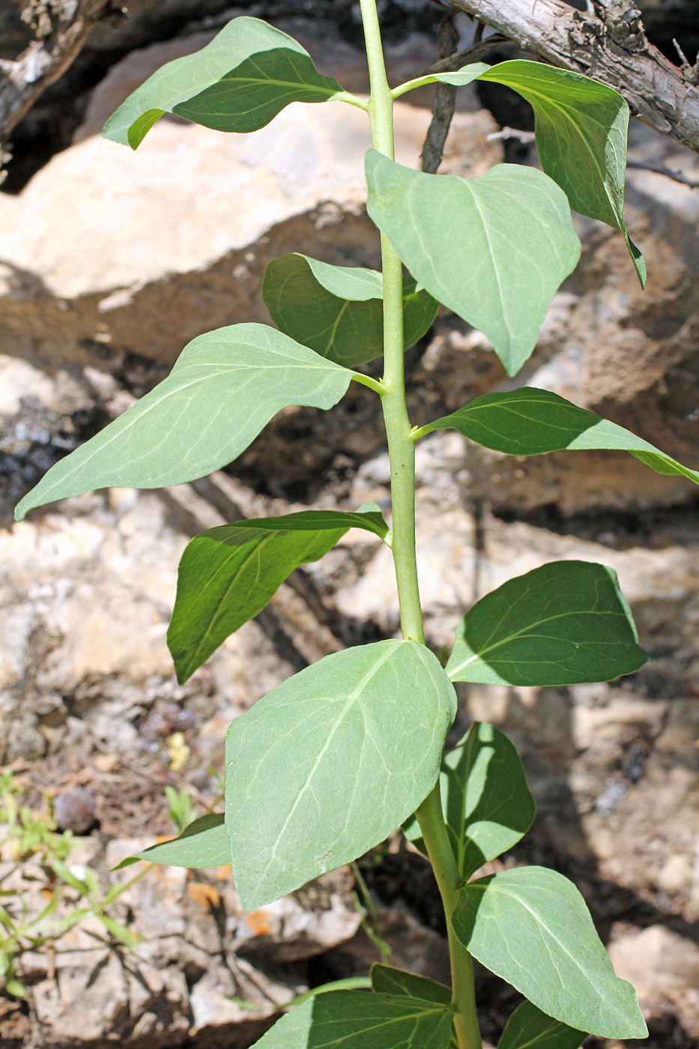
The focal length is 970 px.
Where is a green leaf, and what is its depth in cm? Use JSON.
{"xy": [198, 412], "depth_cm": 18.8}
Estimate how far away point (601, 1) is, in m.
0.263
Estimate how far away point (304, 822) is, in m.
0.173
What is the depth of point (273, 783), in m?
0.180
